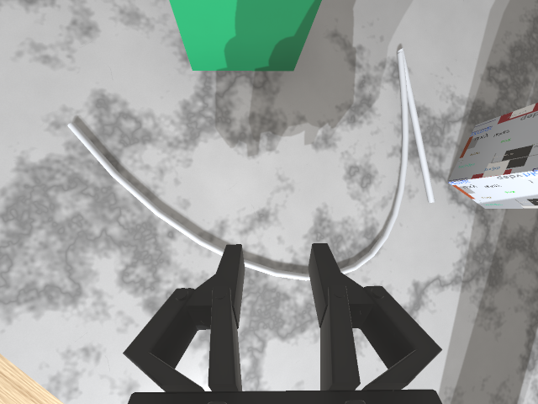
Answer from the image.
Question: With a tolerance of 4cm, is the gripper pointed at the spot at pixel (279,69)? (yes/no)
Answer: no

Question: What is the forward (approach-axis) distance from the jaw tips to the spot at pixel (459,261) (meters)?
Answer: approximately 0.051m

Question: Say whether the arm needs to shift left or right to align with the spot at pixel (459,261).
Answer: right

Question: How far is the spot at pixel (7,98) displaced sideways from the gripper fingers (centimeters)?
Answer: left 18.7cm

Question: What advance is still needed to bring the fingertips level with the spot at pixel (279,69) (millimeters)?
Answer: approximately 134mm

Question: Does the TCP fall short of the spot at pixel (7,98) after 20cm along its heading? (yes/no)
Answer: no

